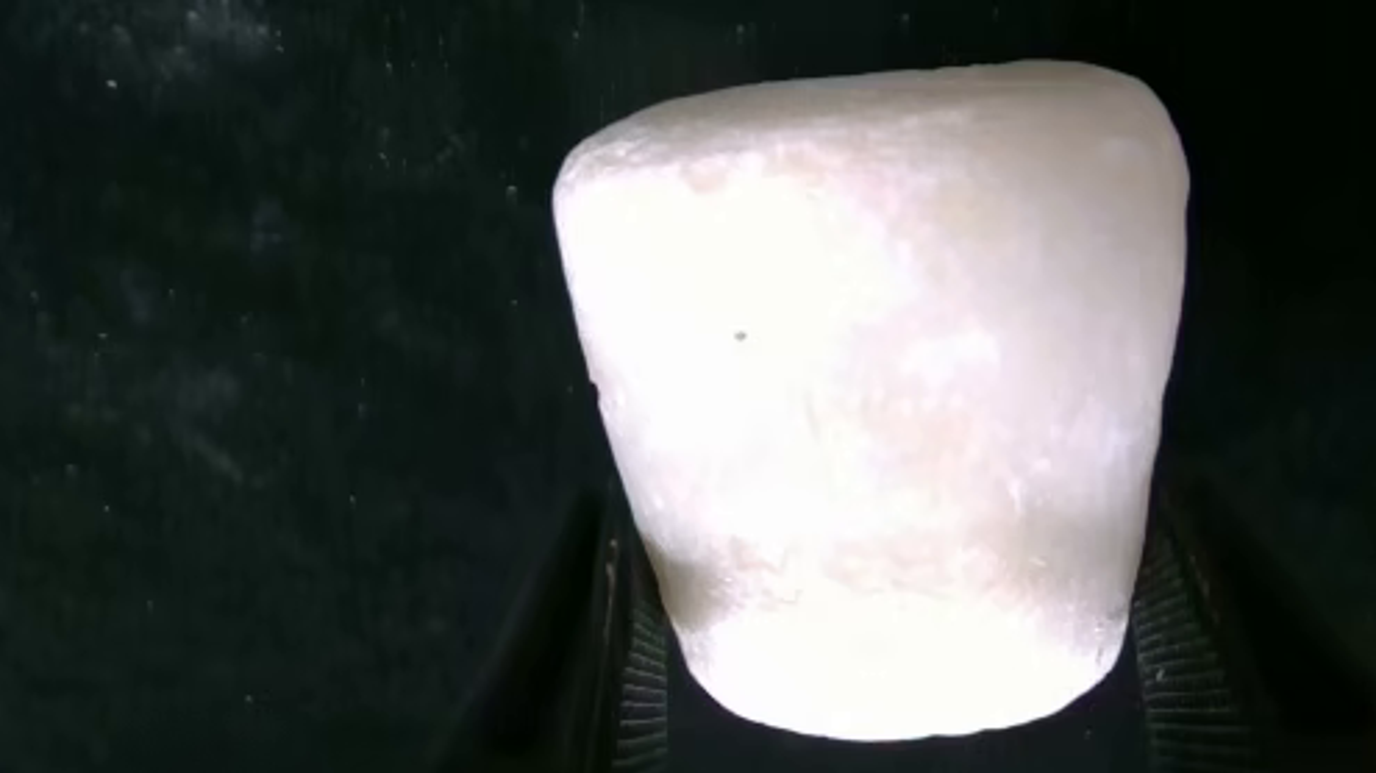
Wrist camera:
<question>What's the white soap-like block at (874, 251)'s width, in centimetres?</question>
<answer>It measures about 6.1cm.</answer>
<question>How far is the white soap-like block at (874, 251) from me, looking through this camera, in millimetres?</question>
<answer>83mm from the camera.</answer>
